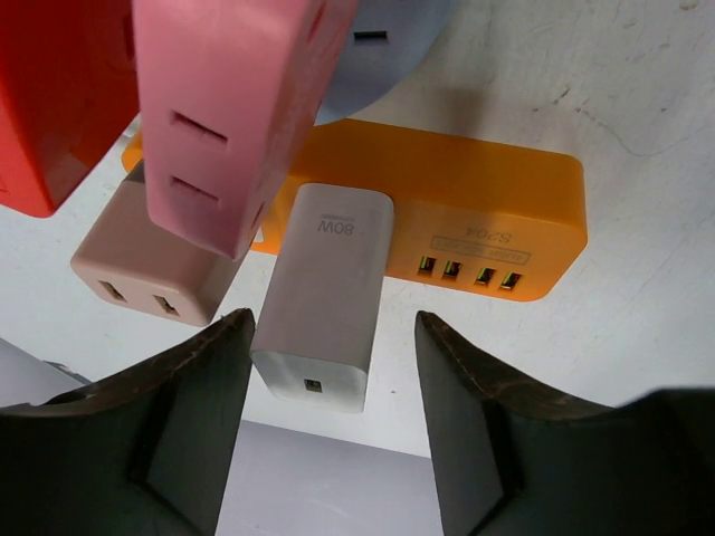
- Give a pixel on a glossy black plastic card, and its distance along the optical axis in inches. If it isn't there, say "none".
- none
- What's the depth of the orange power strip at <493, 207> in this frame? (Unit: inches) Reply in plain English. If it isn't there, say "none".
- The orange power strip at <493, 207> sits about 5.2 in away.
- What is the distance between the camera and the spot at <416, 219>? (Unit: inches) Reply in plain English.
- 5.6 in, roughly.
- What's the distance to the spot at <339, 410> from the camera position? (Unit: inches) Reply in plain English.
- Roughly 5.6 in from the viewpoint.
